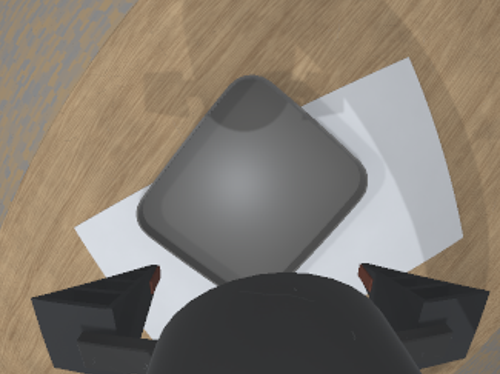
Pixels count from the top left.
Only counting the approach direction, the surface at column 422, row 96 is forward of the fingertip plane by 214 millimetres.
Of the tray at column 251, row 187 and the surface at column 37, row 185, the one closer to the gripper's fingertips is the tray at column 251, row 187.
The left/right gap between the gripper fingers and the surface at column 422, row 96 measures 203 millimetres to the right.
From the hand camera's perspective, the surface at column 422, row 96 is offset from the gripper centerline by 101 millimetres up.
